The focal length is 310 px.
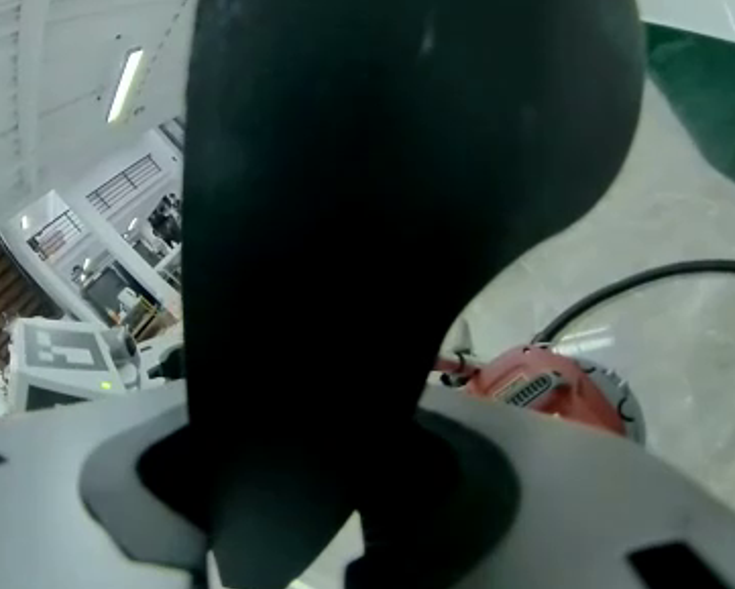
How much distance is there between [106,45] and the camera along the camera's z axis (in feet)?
5.27

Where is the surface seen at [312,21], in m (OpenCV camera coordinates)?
(-0.009, -0.051, 0.043)

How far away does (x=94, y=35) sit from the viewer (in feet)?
4.51

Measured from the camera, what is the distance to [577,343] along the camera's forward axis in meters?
0.89

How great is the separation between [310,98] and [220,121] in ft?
0.06

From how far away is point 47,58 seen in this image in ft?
3.75

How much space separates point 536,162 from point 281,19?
6.2 centimetres

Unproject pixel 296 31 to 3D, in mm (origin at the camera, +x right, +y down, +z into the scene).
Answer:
(-12, -49, 43)

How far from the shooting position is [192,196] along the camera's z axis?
0.05 metres

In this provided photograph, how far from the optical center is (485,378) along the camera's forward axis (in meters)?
0.53

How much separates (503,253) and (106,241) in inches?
183.37

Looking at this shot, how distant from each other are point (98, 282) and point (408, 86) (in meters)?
4.84

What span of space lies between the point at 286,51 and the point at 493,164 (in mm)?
48

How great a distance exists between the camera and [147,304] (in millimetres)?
3591

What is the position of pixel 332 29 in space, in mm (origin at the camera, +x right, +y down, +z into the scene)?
(-5, -50, 44)

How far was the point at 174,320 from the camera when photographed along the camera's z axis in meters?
3.65

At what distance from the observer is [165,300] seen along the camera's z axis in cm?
367.6
